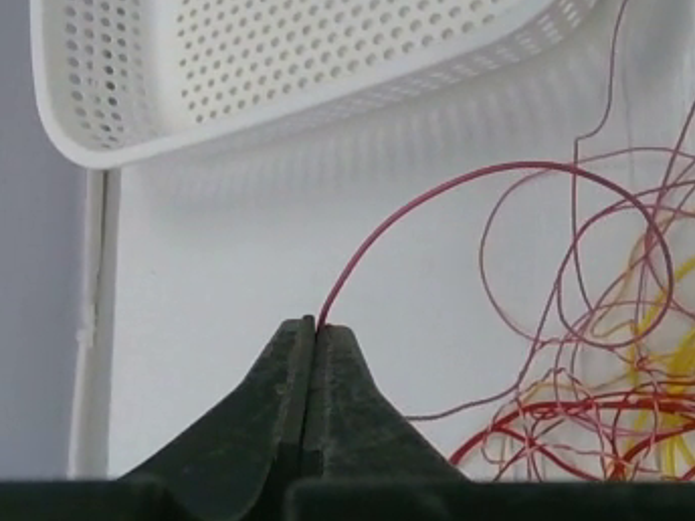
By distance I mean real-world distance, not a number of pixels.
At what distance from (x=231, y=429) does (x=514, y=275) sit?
316 mm

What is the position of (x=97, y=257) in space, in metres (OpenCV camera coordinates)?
(-0.181, -0.002, 0.573)

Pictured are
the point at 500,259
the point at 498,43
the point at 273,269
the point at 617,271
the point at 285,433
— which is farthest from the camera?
the point at 273,269

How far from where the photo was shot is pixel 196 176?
516 millimetres

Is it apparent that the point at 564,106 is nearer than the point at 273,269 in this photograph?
Yes

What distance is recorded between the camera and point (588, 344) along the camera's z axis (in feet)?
1.213

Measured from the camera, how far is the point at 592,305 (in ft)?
1.217

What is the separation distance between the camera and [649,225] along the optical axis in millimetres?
361

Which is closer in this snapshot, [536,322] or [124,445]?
[536,322]

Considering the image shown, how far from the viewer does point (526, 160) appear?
395mm

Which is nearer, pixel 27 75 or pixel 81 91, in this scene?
pixel 81 91

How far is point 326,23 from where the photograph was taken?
467 millimetres

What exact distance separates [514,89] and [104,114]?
0.254 meters

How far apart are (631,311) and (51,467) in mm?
407

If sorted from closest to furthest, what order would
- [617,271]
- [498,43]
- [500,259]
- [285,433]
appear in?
[285,433] → [498,43] → [617,271] → [500,259]

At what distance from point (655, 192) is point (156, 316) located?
1.053ft

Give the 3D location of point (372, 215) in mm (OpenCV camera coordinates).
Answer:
(14, -25, 442)

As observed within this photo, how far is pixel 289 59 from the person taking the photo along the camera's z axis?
0.476 metres

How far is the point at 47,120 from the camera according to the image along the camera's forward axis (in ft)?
1.524

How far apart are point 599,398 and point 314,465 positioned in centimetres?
30.9

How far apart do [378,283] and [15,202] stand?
26.9 centimetres

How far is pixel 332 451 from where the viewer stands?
85mm

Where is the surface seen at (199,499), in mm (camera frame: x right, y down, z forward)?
(-13, 21, 70)
